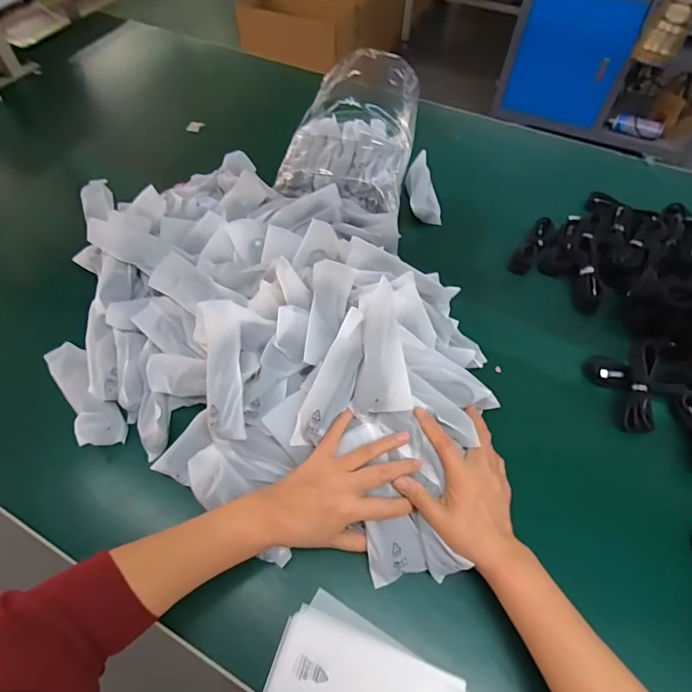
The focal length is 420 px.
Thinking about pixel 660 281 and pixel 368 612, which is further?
pixel 660 281

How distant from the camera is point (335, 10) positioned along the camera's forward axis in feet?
7.659

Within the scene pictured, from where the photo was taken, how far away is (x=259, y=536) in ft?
1.259

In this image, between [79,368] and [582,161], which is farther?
[582,161]

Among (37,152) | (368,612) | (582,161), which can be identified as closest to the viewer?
(368,612)

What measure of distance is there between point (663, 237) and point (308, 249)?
51.5 cm

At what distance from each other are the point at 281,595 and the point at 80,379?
13.06 inches

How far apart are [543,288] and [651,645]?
463 mm

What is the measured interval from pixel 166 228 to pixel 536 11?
2030mm

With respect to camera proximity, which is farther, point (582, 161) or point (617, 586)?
point (582, 161)

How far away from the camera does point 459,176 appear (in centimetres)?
88.0

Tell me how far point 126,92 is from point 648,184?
1270 mm

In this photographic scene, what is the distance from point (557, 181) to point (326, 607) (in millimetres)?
868

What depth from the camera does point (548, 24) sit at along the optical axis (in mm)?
1883

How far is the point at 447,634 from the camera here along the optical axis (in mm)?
380

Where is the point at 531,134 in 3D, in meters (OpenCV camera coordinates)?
(0.349, -0.395, 0.845)

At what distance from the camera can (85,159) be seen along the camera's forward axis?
1.162 metres

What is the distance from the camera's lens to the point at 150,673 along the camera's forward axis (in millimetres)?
654

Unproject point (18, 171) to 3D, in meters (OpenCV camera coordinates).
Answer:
(-0.776, -0.406, 1.000)

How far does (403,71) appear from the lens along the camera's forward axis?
786 mm

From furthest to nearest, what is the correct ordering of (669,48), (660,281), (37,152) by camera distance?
(37,152) → (660,281) → (669,48)

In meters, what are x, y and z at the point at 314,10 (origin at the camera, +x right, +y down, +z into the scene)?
(-0.166, -1.669, 2.260)

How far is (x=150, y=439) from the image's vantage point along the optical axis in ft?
1.477
